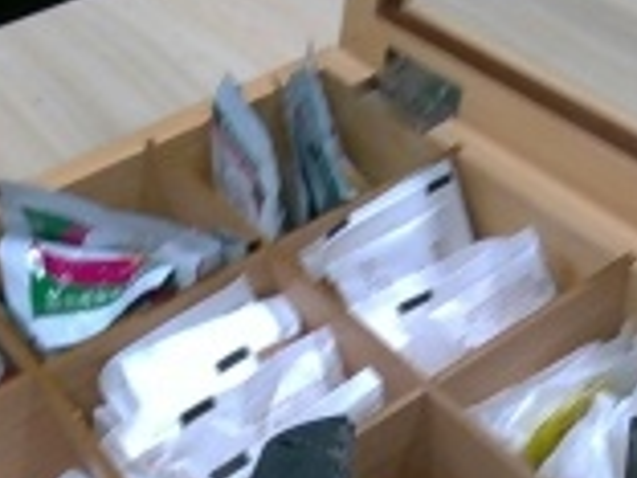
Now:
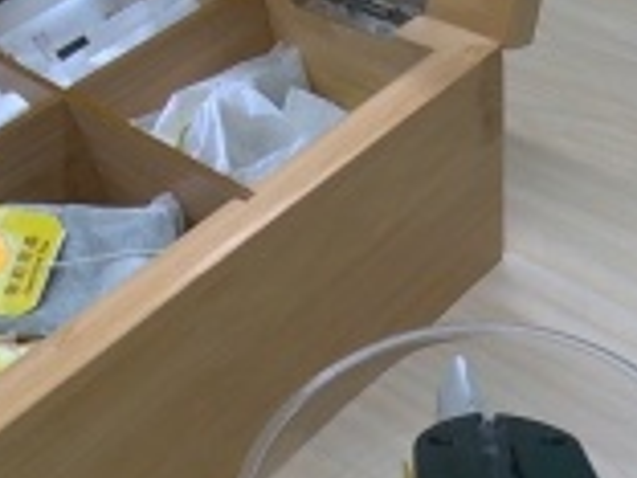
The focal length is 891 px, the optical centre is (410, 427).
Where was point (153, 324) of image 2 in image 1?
out of view
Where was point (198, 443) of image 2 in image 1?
out of view
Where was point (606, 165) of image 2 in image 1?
out of view
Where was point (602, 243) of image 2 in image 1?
out of view
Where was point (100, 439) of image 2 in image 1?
out of view
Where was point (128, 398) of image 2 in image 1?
out of view
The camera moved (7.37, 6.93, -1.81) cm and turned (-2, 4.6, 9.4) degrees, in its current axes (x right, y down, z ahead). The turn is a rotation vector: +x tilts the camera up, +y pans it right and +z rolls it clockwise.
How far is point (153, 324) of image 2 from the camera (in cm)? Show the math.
In image 1: out of view, so can't triangulate
Depth by eye ≈ 18.0 cm
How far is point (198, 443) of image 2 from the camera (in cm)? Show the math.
In image 1: out of view, so can't triangulate
Depth by eye ≈ 21.1 cm
